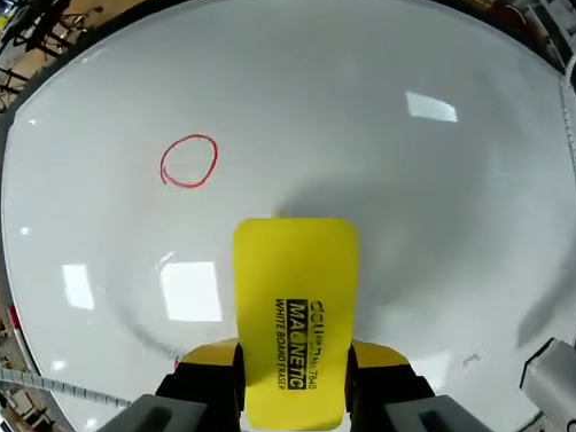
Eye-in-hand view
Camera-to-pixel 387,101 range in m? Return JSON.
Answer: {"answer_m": 0.133}
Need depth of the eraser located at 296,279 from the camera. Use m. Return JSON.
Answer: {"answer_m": 0.083}
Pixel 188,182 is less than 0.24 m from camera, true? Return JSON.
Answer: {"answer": true}
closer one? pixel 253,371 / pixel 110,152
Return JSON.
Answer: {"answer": "pixel 253,371"}
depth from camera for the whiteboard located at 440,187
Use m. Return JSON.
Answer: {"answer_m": 0.133}
